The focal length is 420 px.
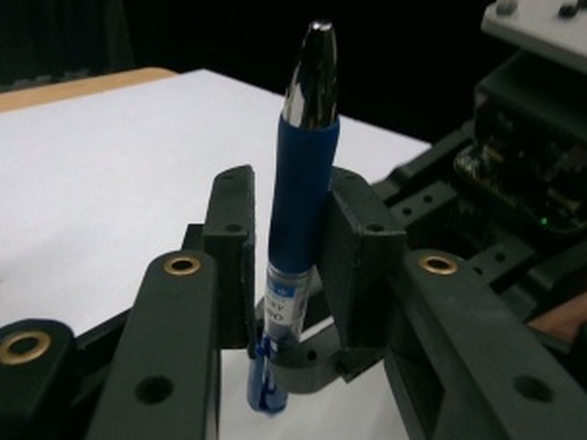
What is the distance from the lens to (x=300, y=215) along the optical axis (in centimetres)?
9.7

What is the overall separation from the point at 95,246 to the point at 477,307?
24.5 cm

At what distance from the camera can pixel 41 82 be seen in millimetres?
2099

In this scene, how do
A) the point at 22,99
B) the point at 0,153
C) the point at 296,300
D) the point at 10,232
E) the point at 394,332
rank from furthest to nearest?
the point at 22,99
the point at 0,153
the point at 10,232
the point at 296,300
the point at 394,332

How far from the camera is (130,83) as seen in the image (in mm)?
568

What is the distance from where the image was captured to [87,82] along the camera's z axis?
55.0cm

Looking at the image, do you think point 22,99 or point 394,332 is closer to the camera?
point 394,332

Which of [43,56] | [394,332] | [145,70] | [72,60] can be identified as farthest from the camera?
[72,60]

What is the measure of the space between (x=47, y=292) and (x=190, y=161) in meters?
0.19

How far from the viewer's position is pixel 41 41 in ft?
6.62

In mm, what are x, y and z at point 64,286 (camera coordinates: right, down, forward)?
(-128, 37, 222)

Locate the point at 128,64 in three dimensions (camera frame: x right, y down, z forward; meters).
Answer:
(-0.570, -0.537, 1.398)

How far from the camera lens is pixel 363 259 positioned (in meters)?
0.08

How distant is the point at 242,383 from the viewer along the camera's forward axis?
0.20 meters

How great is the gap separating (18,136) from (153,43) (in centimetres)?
110.1

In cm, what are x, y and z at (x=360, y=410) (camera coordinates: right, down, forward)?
(3.1, 8.9, 20.0)

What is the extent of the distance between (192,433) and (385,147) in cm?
48.4

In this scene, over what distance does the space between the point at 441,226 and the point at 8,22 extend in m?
2.39

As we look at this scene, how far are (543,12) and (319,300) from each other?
0.347ft

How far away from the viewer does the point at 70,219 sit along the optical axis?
10.69 inches

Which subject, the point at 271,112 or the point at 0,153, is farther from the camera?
the point at 271,112

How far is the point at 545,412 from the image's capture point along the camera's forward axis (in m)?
0.05

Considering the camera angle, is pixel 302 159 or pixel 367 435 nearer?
pixel 302 159
